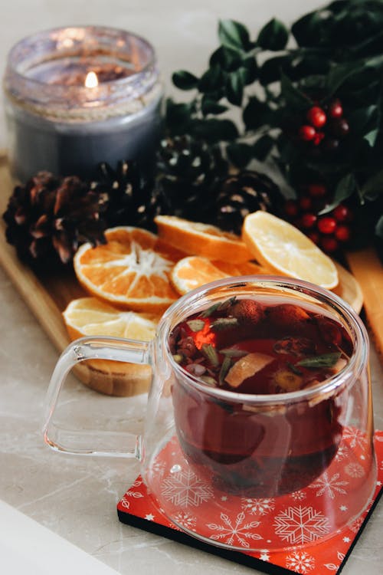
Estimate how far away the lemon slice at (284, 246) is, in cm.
67.3
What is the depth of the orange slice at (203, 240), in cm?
68.3
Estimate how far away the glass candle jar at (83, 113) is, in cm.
73.6
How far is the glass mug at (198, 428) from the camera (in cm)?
53.8
